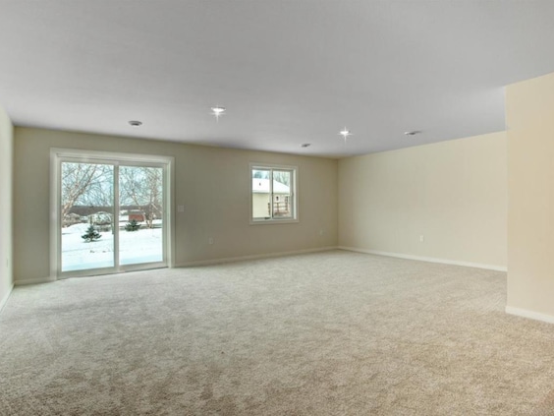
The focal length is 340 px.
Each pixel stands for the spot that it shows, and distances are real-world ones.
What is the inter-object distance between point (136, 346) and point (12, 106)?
3.21m

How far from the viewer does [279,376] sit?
2.22 metres

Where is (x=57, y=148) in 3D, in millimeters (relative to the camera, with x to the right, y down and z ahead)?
(-3288, -883, 5216)

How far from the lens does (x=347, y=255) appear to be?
7405 mm

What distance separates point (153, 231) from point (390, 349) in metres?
4.72

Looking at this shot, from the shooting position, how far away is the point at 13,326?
3.22 meters

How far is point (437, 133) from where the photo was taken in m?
5.61

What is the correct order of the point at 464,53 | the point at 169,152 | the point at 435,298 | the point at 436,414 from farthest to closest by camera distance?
the point at 169,152
the point at 435,298
the point at 464,53
the point at 436,414

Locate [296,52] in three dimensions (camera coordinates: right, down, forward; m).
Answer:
(0.15, -1.19, 2.63)

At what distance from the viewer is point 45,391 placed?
2.08 m

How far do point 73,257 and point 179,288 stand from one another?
6.89 ft

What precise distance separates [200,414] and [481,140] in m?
5.95

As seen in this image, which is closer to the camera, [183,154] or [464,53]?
[464,53]

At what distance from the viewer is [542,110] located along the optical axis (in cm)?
315

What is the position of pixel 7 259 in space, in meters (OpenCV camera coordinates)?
(-3.38, 0.64, 4.37)

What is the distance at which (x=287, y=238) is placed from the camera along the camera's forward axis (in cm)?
777

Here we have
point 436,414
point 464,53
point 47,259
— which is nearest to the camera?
point 436,414

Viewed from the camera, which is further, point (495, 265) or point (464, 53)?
point (495, 265)

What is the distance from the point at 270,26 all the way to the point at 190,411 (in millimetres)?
2341

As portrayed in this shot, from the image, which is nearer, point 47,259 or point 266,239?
point 47,259

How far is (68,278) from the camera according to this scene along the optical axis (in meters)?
5.32

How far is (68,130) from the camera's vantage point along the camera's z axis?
17.2ft

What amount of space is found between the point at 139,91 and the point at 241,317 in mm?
2477
